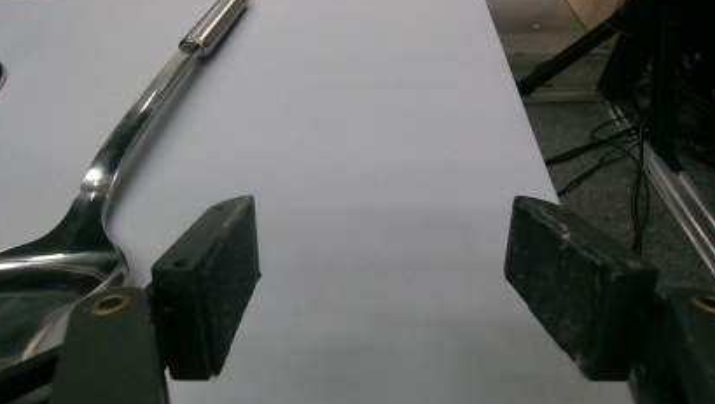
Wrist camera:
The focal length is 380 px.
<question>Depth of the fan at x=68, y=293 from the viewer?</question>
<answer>This photo doesn't show any fan.</answer>
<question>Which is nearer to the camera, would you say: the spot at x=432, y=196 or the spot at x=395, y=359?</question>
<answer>the spot at x=395, y=359</answer>
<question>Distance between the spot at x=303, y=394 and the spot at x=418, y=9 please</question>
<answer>25.9 cm</answer>
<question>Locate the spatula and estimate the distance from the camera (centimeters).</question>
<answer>x=95, y=208, 16.8 cm</answer>
